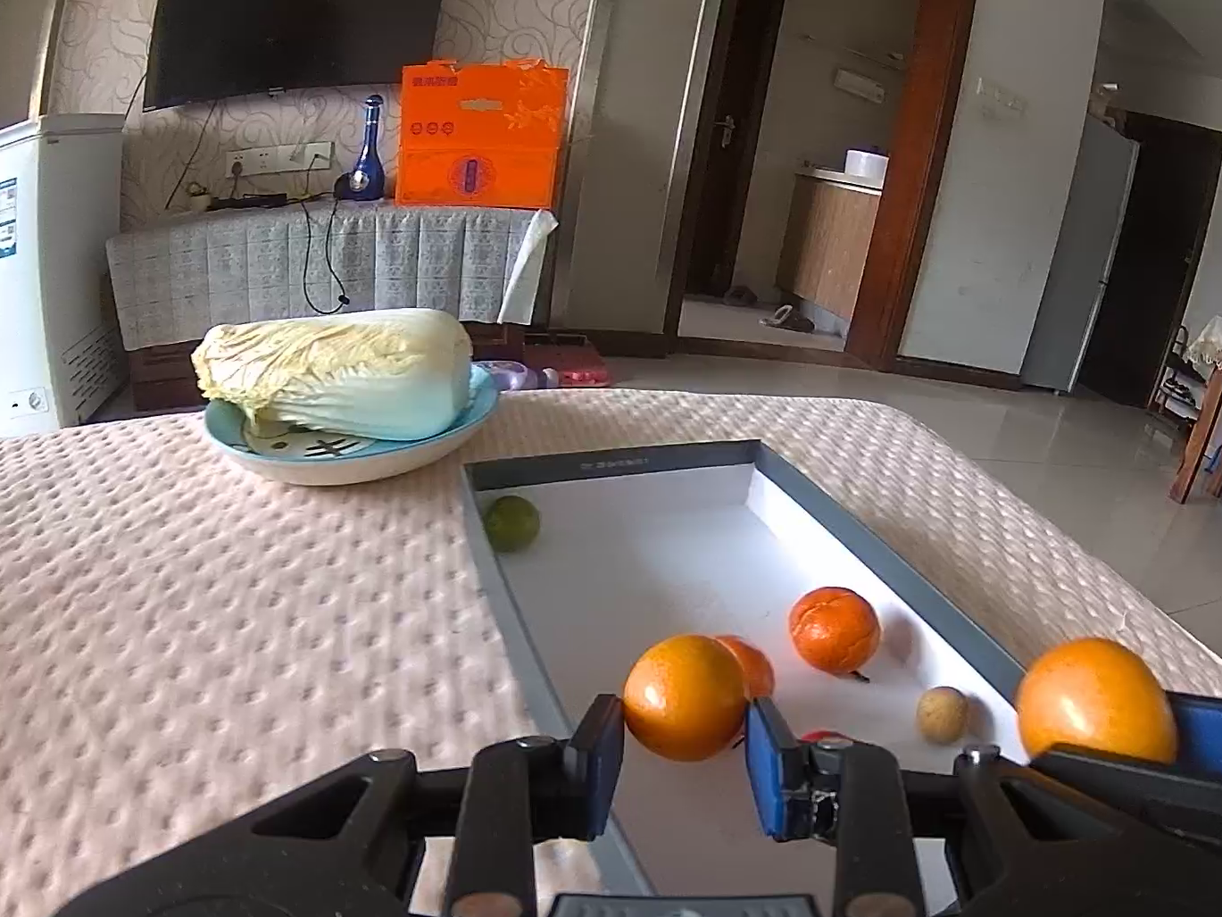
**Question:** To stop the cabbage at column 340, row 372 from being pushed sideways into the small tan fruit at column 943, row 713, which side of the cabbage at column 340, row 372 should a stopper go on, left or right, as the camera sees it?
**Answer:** right

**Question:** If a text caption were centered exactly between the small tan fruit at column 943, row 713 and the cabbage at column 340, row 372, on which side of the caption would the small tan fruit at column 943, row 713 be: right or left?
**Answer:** right

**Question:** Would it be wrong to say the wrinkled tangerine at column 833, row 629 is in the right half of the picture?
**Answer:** no

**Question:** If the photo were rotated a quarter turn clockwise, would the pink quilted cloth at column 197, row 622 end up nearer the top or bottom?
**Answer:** top

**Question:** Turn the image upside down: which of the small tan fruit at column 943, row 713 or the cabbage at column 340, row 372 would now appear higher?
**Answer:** the small tan fruit

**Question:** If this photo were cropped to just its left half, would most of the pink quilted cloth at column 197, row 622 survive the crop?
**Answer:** yes

